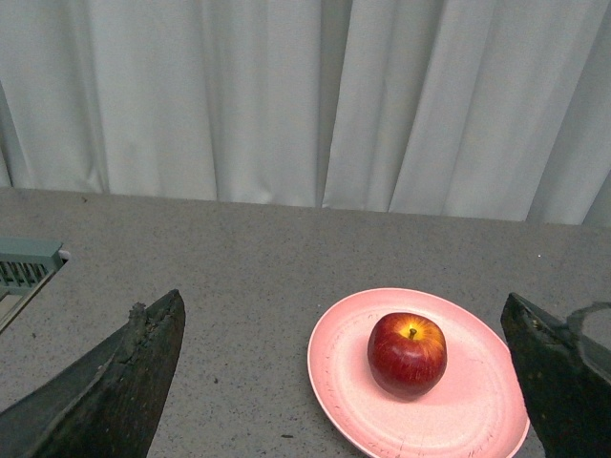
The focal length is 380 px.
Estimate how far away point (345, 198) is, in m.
0.717
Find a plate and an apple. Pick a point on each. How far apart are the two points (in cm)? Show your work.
Plate: pixel (472, 417), depth ≈ 37.3 cm
Apple: pixel (406, 345), depth ≈ 36.0 cm
Gap across the image ≈ 10.2 cm
Depth gap = 37.3 - 36.0 = 1.3 cm
Straight-line distance = √(gap across the image² + depth gap²) = √(10.2² + 1.3²) = 10.3 cm
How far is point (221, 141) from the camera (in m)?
0.676
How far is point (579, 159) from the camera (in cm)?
67.4
